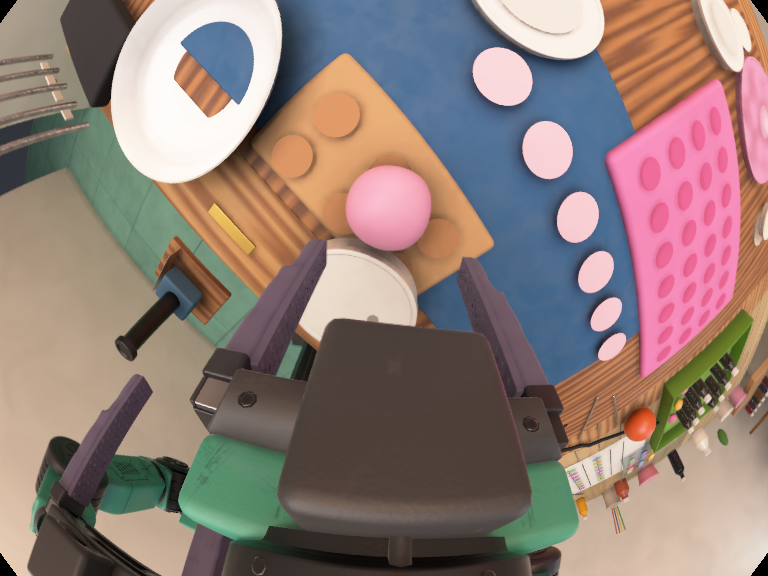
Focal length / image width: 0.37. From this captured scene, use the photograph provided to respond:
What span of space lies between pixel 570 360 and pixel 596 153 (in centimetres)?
32.0

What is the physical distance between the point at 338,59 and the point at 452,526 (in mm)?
304

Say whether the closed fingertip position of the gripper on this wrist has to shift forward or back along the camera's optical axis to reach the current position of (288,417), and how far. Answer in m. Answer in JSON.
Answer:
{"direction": "back", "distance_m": 0.114}

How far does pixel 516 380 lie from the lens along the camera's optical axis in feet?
0.271

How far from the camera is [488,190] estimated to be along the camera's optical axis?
0.264 metres

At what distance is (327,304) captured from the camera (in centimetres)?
31.6

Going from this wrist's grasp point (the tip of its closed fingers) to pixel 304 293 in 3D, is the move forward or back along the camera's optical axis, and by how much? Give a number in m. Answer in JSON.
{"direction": "back", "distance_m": 0.042}

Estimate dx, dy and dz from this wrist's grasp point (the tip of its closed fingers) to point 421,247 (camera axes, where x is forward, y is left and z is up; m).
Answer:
(0.122, -0.033, 0.026)

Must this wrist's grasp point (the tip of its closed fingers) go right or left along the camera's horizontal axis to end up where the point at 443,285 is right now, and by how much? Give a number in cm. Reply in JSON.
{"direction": "right", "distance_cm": 6.4}

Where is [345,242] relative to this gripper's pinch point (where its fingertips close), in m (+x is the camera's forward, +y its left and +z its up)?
(0.119, 0.046, 0.030)

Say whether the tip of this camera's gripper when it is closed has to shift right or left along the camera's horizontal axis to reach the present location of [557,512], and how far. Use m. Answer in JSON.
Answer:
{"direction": "right", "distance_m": 0.029}

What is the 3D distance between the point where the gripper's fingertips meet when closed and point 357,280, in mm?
125

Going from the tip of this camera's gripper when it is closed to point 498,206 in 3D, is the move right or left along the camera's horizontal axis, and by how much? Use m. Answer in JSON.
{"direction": "right", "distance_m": 0.115}

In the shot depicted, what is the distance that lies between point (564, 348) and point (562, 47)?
403 millimetres

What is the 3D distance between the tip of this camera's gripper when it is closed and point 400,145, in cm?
14.1

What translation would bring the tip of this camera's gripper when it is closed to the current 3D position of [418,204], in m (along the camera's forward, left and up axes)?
(0.056, -0.023, 0.052)

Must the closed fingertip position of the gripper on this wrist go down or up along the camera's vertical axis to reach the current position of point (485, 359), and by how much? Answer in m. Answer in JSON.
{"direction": "down", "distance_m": 0.029}

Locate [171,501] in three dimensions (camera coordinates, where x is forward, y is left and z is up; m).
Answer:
(0.281, 0.364, -0.365)

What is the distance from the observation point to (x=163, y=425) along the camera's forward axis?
95.5cm

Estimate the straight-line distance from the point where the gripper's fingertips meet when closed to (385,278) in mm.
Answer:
113
